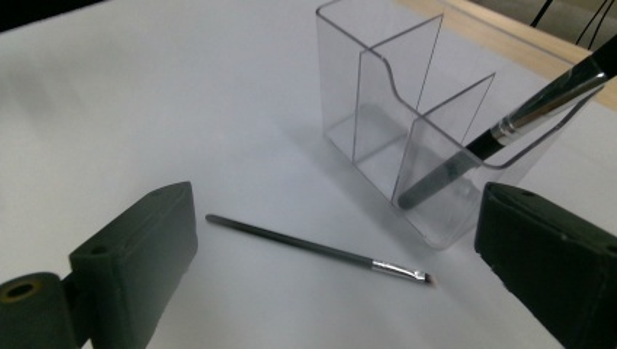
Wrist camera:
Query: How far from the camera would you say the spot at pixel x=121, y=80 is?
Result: 318 mm
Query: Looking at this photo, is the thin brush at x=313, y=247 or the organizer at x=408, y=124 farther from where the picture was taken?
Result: the thin brush
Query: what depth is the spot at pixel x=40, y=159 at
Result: 263 mm
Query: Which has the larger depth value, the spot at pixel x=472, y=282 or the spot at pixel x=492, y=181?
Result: the spot at pixel x=472, y=282
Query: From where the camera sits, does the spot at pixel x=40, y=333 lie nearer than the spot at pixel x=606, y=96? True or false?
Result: true
